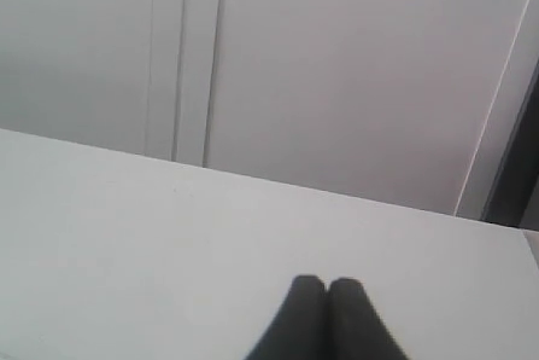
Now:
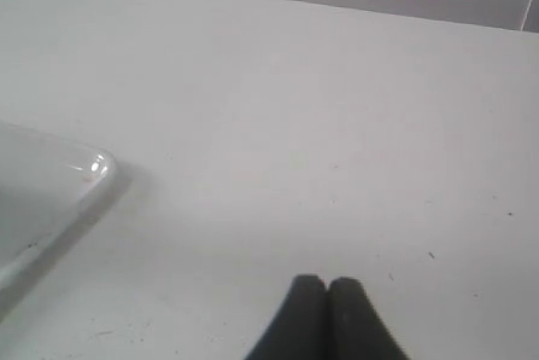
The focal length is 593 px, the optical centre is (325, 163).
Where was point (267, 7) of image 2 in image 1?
[225, 184]
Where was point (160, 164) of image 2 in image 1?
out of view
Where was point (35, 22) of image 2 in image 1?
[5, 206]
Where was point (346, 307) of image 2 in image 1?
on the gripper
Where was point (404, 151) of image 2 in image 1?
out of view
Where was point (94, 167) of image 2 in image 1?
out of view
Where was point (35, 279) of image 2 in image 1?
out of view
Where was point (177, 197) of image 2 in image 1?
out of view
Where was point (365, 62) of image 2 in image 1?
[312, 251]
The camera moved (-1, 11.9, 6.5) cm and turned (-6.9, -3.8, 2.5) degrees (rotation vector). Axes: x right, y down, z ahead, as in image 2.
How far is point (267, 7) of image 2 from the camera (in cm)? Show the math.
In image 1: (225, 184)
Lens distortion: small
Corrected for the turn = (225, 184) rotated by (6.9, 3.8, -2.5) degrees = (264, 116)
Parallax in y = 116 − 7 = 109 px
Pixels from centre = 116 − 163 = -47 px
Depth = (focal length × move down − pixels from centre × move ahead) ÷ parallax = (593 × 11.9 − (-47) × 6.5) ÷ 109 = (7056.7 − (-305.5)) ÷ 109 = 7362.2 ÷ 109 = 67.5 cm
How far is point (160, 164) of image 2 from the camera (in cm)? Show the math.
In image 1: out of view, so can't triangulate
Depth by eye ≈ 42.0 cm
